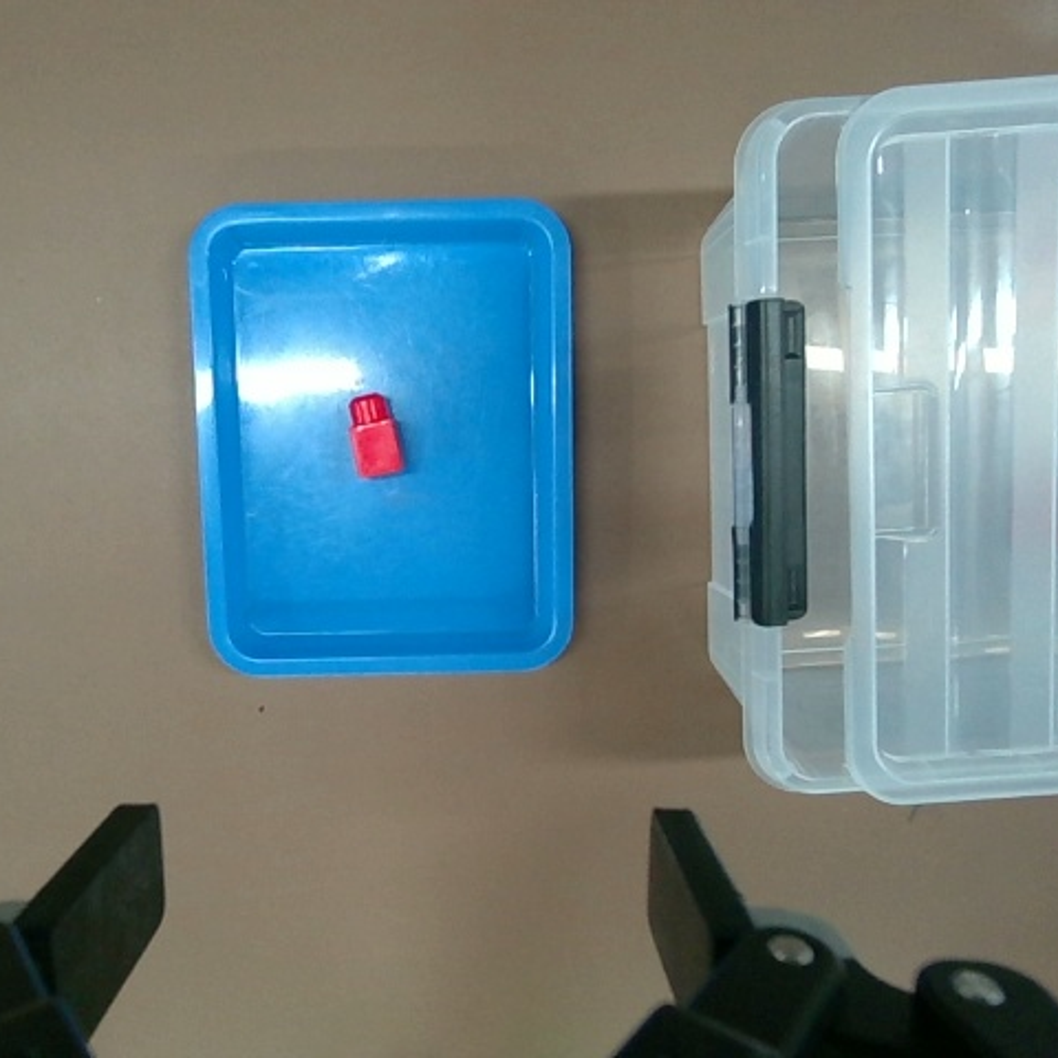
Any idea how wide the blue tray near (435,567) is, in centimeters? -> 26.2 centimeters.
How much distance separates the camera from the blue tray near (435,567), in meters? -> 0.642 meters.
